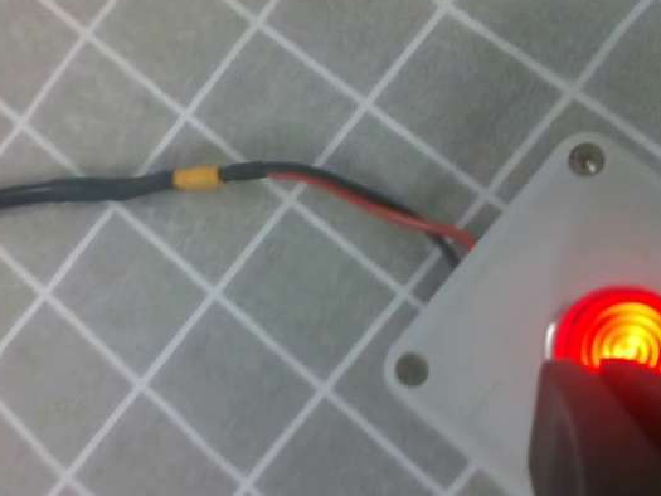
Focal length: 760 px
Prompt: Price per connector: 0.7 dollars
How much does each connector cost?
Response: 0.7 dollars

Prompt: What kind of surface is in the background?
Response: It is a grey surface with a grid of pale lines, like tiles.

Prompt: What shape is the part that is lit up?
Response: The lit part is round, with ring patterns inside it.

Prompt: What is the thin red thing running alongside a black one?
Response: Wire

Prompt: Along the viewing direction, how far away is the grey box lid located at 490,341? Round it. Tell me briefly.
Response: From the lens, the grey box lid located at 490,341 is about 0.20 meters away.

